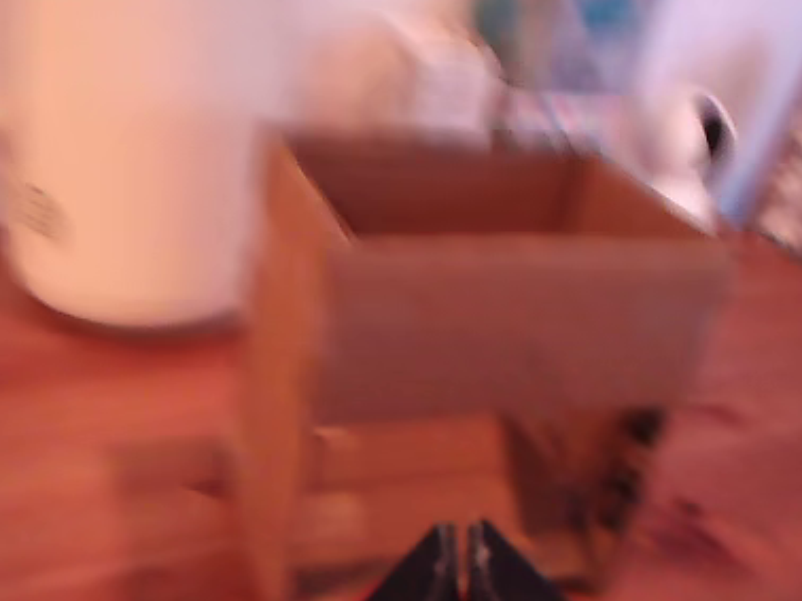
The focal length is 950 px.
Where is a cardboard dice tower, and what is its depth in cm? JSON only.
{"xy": [399, 376], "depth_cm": 31.0}
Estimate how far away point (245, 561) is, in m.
0.400
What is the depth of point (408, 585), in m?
0.108
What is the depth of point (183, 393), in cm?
49.5
